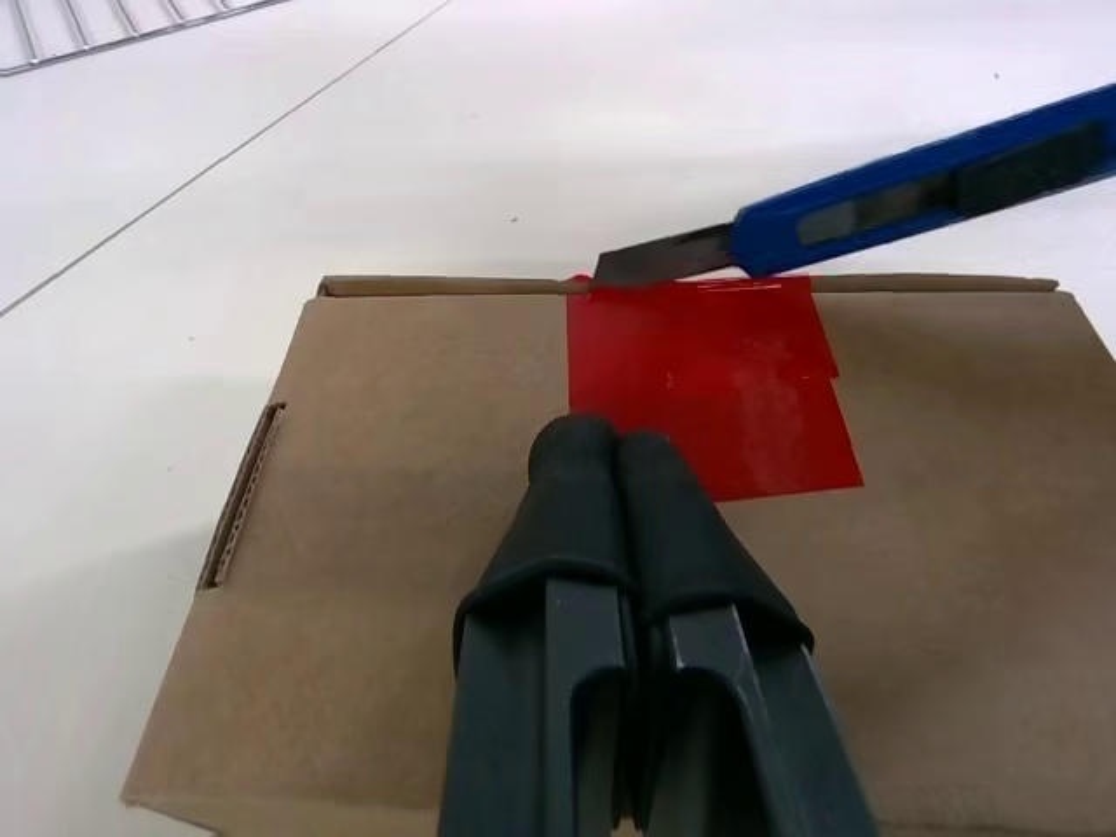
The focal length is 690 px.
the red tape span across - 4.7 centimeters.
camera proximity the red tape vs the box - The box.
